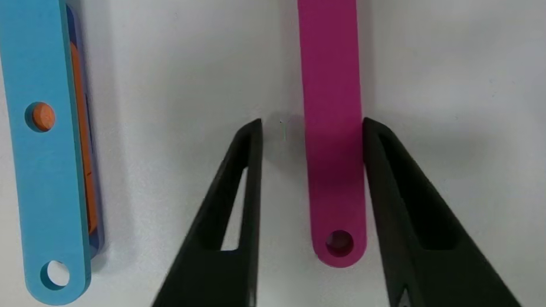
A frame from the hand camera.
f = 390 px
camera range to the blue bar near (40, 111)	12.1 cm
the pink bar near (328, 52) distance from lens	11.4 cm
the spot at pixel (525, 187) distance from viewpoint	12.5 cm
